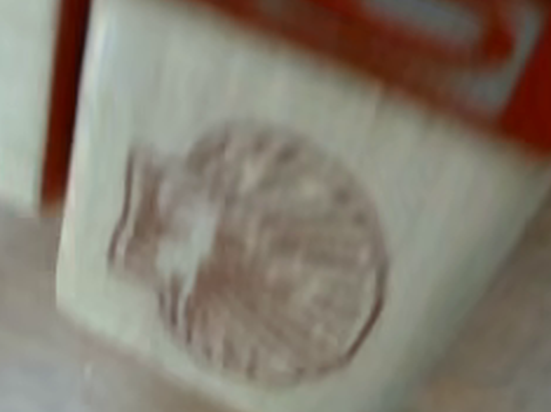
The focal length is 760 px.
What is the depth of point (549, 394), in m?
0.084
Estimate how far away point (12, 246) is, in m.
0.111
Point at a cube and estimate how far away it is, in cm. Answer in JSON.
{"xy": [331, 92], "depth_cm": 4.4}
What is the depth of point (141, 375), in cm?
11.4
